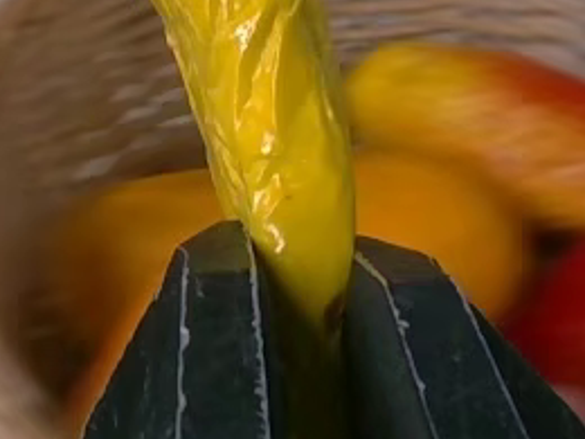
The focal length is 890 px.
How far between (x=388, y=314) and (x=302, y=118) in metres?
0.023

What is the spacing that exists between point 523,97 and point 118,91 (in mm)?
104

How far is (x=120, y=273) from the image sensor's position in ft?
0.629

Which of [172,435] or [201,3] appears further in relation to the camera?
[201,3]

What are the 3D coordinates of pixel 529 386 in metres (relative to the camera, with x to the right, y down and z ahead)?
(0.018, 0.013, 0.072)

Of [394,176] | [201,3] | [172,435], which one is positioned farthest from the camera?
[394,176]

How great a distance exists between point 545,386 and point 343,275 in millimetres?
24

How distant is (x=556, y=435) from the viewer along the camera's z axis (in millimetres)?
68

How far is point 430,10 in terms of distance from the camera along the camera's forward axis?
26.3 centimetres

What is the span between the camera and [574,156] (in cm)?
22.2

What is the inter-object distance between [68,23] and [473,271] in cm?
11.0

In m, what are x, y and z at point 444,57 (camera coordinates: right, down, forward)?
(0.042, -0.045, 0.247)

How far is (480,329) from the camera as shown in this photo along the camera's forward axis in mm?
77

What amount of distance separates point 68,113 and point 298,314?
137mm

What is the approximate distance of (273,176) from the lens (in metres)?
0.090

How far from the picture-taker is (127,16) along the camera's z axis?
0.730 ft

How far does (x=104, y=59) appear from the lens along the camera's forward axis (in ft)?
0.723

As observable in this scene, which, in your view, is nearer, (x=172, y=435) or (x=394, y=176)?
(x=172, y=435)

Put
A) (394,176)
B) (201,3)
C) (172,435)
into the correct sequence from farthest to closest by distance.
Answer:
(394,176), (201,3), (172,435)

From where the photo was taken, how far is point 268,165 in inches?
3.53

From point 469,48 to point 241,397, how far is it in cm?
20.2

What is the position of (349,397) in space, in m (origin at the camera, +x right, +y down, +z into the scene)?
(0.005, 0.017, 0.087)
